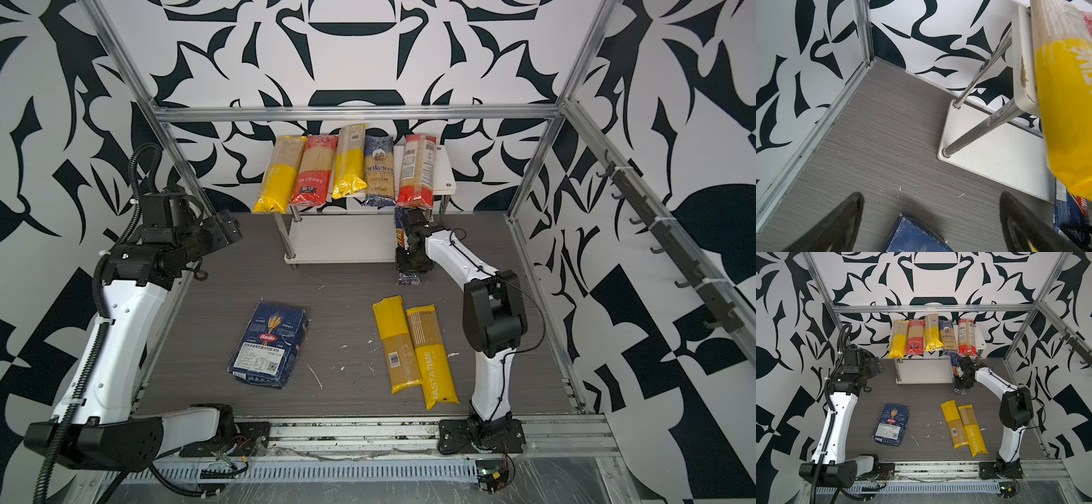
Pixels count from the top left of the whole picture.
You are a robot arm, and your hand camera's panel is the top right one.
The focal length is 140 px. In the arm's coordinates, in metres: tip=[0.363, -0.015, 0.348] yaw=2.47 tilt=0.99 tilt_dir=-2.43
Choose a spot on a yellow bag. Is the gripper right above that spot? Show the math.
Yellow bag: at (1075, 109)
Spot straight below the gripper: (894, 202)
Error right in the image ≈ 0.109 m
Error up in the image ≈ 0.059 m
Image right, in the arm's axes = (cos(yaw), sin(yaw)) = (cos(2.47), sin(2.47)) = (-0.783, 0.622)
Image up, in the arm's axes = (-sin(yaw), cos(yaw)) = (-0.622, -0.783)
Move = error right × image right + error up × image up = 0.109 × (-0.783, 0.622) + 0.059 × (-0.622, -0.783) = (-0.122, 0.022) m
New position = tip + move = (0.363, -0.015) + (-0.122, 0.022) = (0.241, 0.007) m
Length of the move = √((-0.122)² + 0.022²) = 0.124 m
Lined up (within 0.02 m)? 0.124 ≥ 0.02, so no
